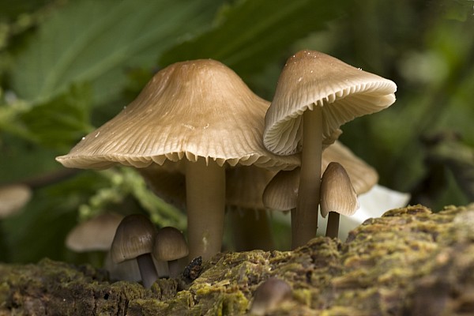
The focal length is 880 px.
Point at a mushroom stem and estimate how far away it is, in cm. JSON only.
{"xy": [309, 178], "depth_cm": 16.2}
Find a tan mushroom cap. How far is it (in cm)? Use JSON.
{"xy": [184, 123], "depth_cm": 16.1}
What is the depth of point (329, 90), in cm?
14.8
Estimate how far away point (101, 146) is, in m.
0.162
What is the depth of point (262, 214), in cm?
20.2
